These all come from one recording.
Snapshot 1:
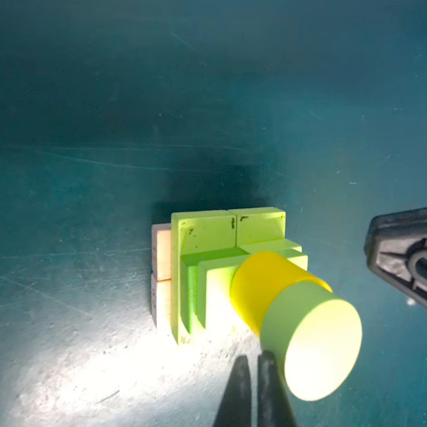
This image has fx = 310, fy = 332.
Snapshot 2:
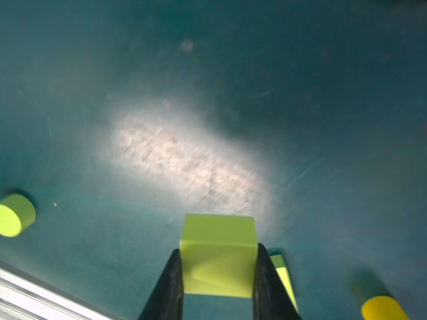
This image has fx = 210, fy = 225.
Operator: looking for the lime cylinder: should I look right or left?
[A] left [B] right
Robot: A
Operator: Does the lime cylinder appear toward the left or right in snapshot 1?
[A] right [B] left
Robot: A
